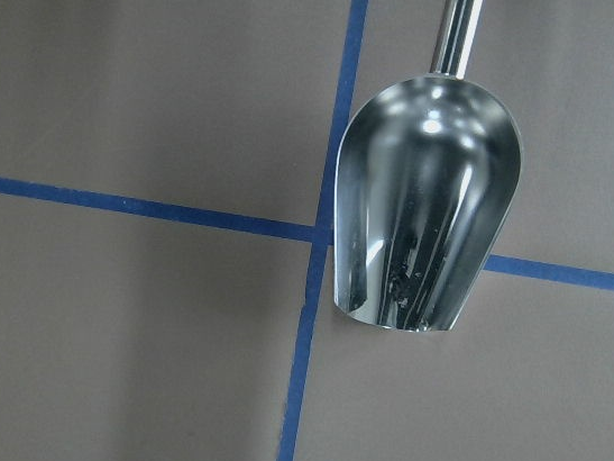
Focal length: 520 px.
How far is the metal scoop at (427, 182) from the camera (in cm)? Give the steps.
Real span ≈ 17.5 cm
Opposite edges: (417, 330), (437, 36)
Span in the image = √((437 − 417)² + (330 − 36)²) = 295 px
Distance = focal length × real span ÷ span in the image = 520 × 17.5 ÷ 295 = 30.8 cm
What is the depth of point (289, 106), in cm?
32.1
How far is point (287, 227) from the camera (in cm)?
32.5
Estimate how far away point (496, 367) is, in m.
0.32
